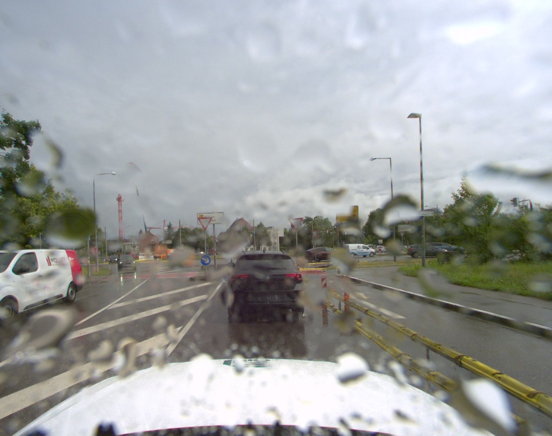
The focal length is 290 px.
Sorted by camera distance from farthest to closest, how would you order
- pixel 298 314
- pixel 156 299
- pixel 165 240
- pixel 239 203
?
pixel 165 240 → pixel 239 203 → pixel 156 299 → pixel 298 314

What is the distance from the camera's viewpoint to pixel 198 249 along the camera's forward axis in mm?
15154

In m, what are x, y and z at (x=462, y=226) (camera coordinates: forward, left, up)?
(19.30, -11.22, -0.63)

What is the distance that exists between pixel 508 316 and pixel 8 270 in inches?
455

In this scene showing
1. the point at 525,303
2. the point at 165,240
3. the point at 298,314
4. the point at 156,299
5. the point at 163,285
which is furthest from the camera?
the point at 165,240

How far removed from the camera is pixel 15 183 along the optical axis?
54.2 feet

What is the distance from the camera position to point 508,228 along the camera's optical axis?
1901 centimetres

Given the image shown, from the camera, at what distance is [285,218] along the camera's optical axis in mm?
16088

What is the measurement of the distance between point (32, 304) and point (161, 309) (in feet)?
11.7

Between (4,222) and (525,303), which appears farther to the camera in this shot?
(4,222)

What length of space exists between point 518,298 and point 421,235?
241 feet

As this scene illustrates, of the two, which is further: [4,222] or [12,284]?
[4,222]

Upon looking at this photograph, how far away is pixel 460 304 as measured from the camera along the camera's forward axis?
7.45 meters

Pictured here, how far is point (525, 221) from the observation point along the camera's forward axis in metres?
19.1

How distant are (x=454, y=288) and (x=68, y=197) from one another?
3480 centimetres

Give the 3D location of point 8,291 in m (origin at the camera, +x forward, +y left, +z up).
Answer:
(6.12, 6.53, -1.74)

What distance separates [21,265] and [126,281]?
25.3 metres

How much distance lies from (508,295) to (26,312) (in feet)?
42.5

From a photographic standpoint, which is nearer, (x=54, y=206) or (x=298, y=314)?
(x=298, y=314)

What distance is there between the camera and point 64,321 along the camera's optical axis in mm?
8311

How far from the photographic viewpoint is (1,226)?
29.7m

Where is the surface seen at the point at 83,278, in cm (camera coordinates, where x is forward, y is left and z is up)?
(1018, 751, -228)

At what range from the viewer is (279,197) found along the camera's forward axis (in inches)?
630
